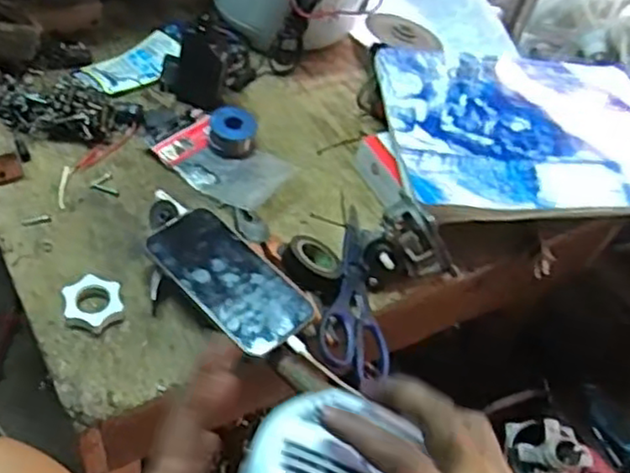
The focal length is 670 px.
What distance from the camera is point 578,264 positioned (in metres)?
0.865

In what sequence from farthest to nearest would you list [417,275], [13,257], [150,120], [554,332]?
[554,332] > [150,120] > [417,275] > [13,257]

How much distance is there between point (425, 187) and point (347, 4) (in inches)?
12.78

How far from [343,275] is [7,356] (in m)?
0.530

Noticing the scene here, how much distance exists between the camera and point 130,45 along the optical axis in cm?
86.0

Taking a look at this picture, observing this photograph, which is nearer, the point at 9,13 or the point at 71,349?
the point at 71,349

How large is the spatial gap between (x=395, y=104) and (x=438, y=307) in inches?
8.70

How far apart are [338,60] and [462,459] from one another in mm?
709

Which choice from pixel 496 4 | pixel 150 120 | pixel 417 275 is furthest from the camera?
pixel 496 4

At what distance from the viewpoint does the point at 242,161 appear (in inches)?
29.65

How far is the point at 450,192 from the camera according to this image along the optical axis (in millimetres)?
677

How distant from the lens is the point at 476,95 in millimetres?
774

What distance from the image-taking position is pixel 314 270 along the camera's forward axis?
64.1cm

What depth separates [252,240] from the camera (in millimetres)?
666

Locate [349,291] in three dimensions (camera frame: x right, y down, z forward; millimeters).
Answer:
(31, 52, 646)

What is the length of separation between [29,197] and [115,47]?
11.03 inches

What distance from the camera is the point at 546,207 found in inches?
27.36

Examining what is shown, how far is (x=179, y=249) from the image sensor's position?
609 mm

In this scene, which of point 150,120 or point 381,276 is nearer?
point 381,276

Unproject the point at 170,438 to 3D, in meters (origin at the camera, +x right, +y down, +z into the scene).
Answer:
(-0.076, 0.107, 0.347)

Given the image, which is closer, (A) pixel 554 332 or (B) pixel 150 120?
(B) pixel 150 120

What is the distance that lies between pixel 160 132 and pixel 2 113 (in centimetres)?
18.1

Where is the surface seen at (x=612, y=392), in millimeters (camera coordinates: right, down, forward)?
(340, 183, 846)
